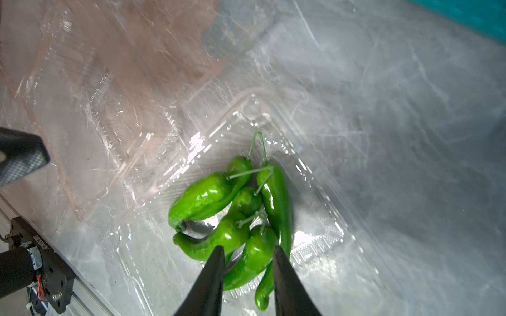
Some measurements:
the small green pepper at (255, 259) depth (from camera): 5 in
